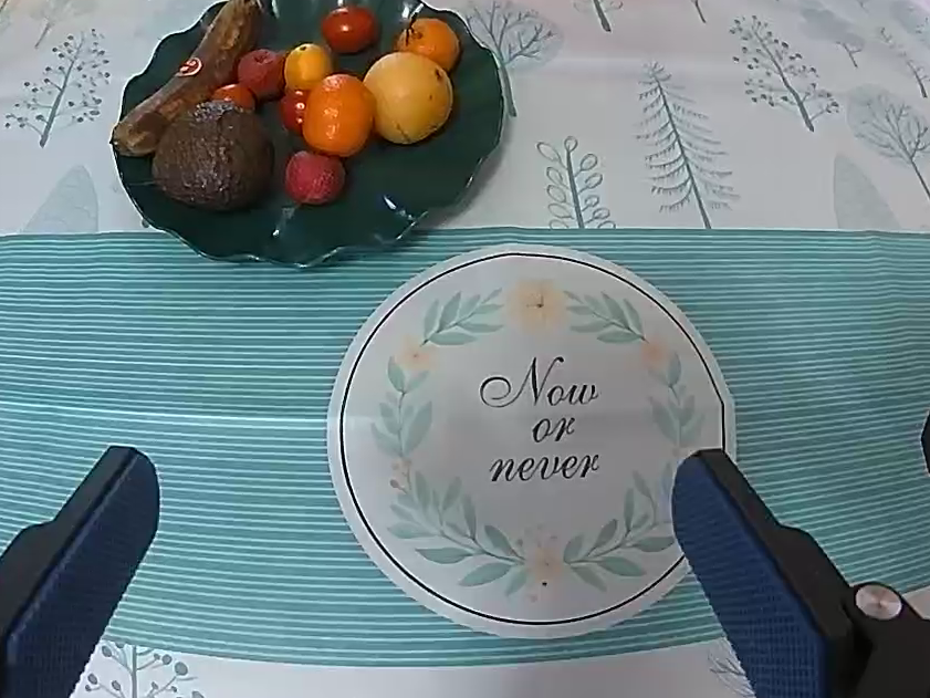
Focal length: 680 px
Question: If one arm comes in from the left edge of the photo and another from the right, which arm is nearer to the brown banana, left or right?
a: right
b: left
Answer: b: left

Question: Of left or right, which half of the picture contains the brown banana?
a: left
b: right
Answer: a: left

